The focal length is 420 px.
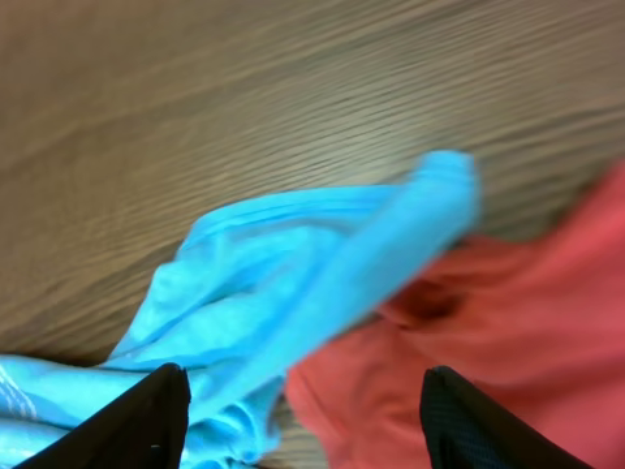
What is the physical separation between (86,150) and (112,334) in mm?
133

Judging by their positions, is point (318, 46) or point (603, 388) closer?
point (603, 388)

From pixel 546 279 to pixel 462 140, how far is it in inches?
3.66

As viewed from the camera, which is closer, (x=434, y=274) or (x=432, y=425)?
(x=432, y=425)

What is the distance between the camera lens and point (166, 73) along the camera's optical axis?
0.29 m

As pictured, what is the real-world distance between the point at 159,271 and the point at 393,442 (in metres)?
0.18

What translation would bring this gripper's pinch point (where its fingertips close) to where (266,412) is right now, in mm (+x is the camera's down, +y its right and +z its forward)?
(77, -27, 168)

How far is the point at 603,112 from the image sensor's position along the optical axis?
0.24m

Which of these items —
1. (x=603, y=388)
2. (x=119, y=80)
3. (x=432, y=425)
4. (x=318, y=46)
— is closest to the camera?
(x=432, y=425)

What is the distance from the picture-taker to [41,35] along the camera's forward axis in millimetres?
304

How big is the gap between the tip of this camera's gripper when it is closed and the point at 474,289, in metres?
0.18

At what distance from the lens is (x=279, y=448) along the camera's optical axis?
0.28m

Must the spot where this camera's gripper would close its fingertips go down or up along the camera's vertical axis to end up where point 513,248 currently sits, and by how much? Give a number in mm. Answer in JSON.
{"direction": "up", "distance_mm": 27}

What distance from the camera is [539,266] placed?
0.24 meters

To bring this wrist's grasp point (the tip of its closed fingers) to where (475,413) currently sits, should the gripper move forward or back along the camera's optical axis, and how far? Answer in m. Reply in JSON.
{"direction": "back", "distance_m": 0.026}

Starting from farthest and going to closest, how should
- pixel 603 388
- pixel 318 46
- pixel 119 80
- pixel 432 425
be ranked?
1. pixel 119 80
2. pixel 318 46
3. pixel 603 388
4. pixel 432 425

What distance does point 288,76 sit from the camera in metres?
0.27

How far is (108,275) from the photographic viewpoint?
0.30m

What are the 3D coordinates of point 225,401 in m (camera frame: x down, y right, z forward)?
(0.099, -0.052, 0.250)

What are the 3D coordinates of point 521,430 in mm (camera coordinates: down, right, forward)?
(30, 32, 64)

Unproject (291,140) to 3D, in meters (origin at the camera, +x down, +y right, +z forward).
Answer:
(-0.061, -0.014, 0.272)

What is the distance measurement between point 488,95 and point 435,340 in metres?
0.15

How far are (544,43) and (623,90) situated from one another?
0.05 meters

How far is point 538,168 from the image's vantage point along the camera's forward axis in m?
0.25

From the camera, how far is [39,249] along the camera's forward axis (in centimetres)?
30.8

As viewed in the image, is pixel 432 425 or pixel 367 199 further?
pixel 367 199

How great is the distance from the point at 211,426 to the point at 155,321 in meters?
0.07
